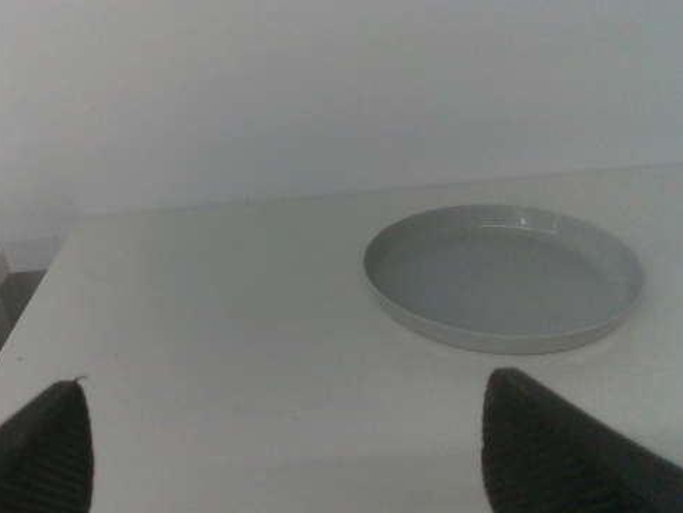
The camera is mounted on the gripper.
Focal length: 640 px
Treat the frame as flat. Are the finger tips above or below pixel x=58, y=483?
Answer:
The finger tips appear above pixel x=58, y=483 in the frame.
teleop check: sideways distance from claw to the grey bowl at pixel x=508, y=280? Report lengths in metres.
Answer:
0.178 m right or so.
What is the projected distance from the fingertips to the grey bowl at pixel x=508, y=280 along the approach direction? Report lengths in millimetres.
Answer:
344 mm forward.
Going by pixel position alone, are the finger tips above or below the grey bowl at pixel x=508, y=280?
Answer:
In the 2D image, the finger tips are below the grey bowl at pixel x=508, y=280.
